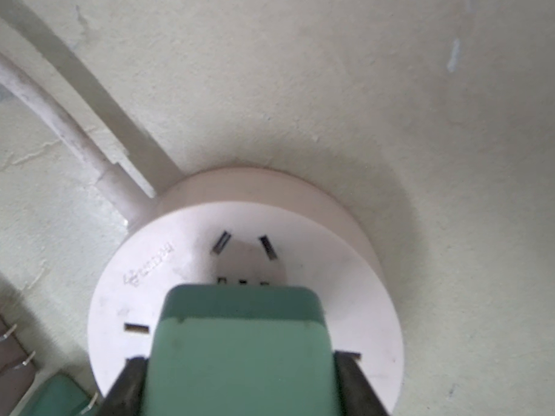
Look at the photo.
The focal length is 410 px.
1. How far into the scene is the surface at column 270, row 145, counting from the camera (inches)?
It's 5.5 inches away.
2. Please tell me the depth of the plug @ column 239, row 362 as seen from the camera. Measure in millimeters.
Depth: 89 millimeters.
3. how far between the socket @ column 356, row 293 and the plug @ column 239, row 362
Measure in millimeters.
The distance is about 48 millimeters.
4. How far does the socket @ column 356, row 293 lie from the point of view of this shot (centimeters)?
About 12.5 centimeters.
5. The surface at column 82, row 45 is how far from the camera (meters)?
About 0.127 meters.
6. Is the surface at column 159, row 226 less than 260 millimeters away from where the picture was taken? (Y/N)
Y
